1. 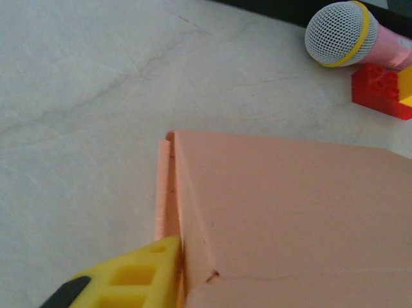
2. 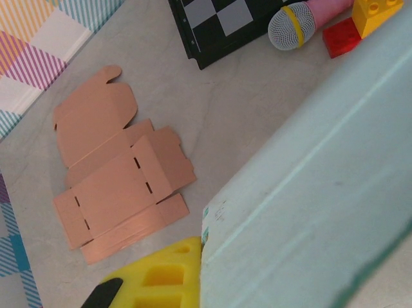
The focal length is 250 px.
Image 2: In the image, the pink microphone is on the right.
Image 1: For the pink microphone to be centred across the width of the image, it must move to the left.
